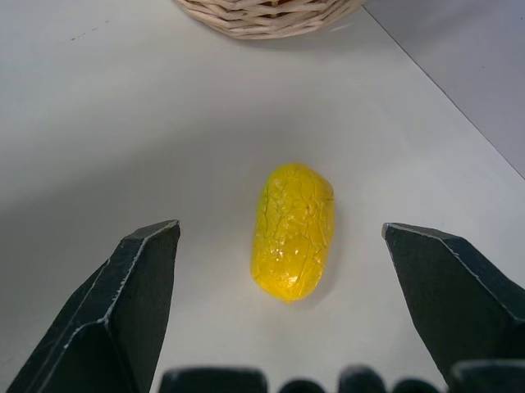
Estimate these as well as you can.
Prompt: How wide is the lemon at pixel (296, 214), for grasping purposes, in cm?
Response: 4.3 centimetres

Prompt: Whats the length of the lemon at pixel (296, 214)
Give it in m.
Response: 0.079 metres

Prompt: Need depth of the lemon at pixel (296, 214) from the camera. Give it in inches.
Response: 6.9 inches

